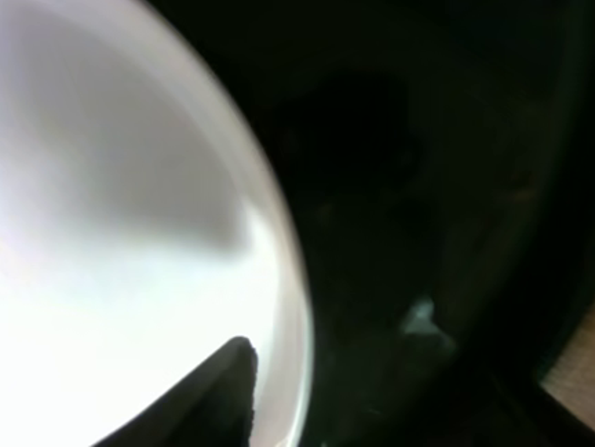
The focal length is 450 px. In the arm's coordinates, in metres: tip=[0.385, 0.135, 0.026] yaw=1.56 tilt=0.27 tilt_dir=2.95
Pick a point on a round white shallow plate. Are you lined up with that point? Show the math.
Round white shallow plate: at (108, 246)
Spot straight below the gripper: (351, 302)
Error right in the picture: about -0.065 m
Error up in the picture: about 0.017 m
Picture right, in the arm's axes = (cos(yaw), sin(yaw)) = (cos(1.56), sin(1.56)) = (0.011, 1.000)
Picture up, in the arm's axes = (-sin(yaw), cos(yaw)) = (-1.000, 0.011)
Move = error right * picture right + error up * picture up = -0.065 * (0.011, 1.000) + 0.017 * (-1.000, 0.011) = (-0.018, -0.065) m
Target = tip + move = (0.385, 0.135) + (-0.018, -0.065) = (0.367, 0.070) m
Distance to move = sqrt((-0.018)^2 + (-0.065)^2) = 0.067 m
Lined up (within 0.02 m)? 0.067 >= 0.02, so no
